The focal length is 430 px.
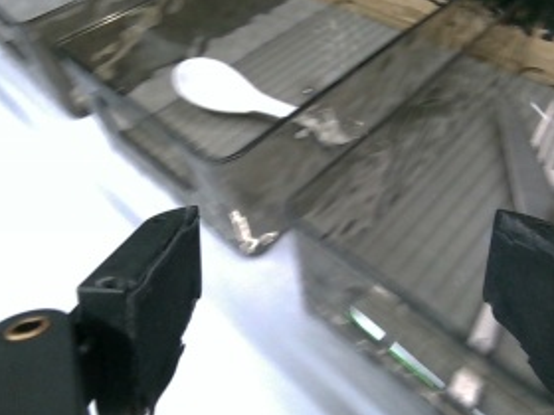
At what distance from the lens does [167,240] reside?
8.1 centimetres

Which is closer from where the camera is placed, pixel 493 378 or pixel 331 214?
pixel 493 378

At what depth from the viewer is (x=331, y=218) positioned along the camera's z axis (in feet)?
0.64

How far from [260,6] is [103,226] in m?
0.25

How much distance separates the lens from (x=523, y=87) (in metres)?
0.29

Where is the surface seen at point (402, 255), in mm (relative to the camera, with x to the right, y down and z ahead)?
(67, 26, 225)

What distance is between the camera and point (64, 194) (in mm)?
283

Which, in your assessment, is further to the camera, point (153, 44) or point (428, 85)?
point (153, 44)

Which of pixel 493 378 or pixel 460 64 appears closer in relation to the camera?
pixel 493 378

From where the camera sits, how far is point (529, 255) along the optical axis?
0.266 ft

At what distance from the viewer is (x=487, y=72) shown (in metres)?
0.27

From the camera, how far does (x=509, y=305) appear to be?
0.09 meters

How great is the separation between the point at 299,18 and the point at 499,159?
220 millimetres

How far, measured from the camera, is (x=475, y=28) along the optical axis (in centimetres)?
27.0

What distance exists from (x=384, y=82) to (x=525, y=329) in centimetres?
17.0

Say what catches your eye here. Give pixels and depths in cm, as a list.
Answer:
- spoon [222,87]: 30.7 cm
- cutlery [523,163]: 25.3 cm

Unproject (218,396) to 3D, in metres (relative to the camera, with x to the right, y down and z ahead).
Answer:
(-0.026, 0.084, 0.193)
